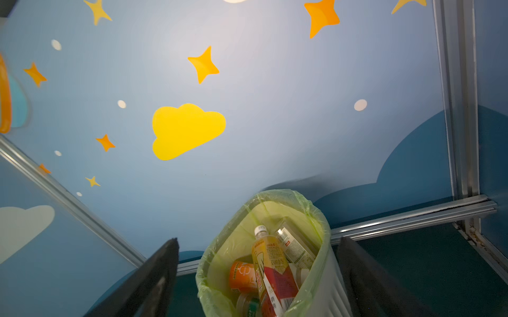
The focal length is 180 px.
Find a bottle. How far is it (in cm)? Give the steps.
Position in the image: (277, 288)
Edges: (255, 273), (290, 267)
Size in pixels = √((290 - 255)² + (273 - 267)²) = 36 px
Physical size ≈ 6.9 cm
Depth = focal length × physical size / size in pixels = 180 × 6.9 / 36 = 34.5 cm
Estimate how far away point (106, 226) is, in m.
0.75
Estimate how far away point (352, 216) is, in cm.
54.6
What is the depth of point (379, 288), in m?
0.07
